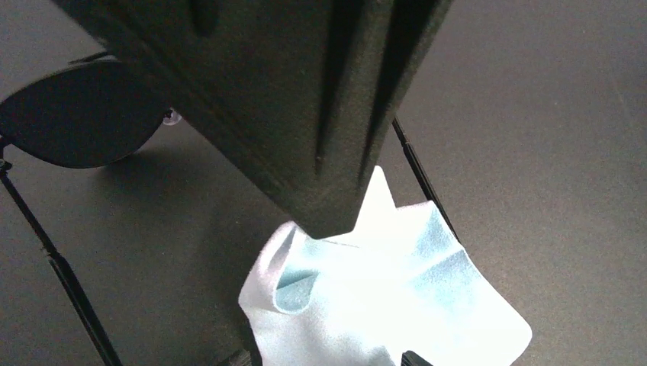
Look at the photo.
The distance from the camera to the spot at pixel (412, 168) is 16.3 cm.
The photo places the spot at pixel (140, 194) at a depth of 14.9 cm.
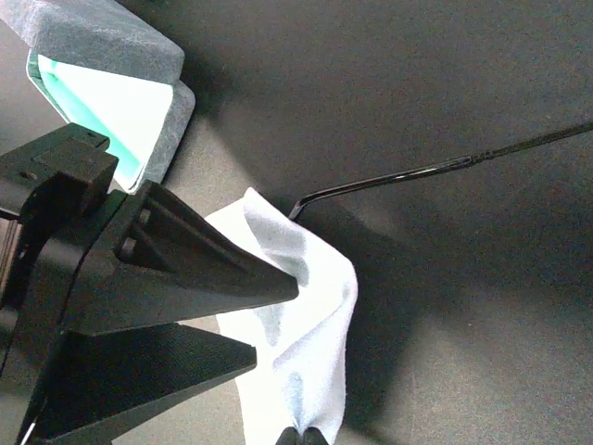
The distance from the camera to the spot at pixel (506, 422) is 13.8 cm.
The photo places the spot at pixel (425, 294) at a depth of 15.2 cm.
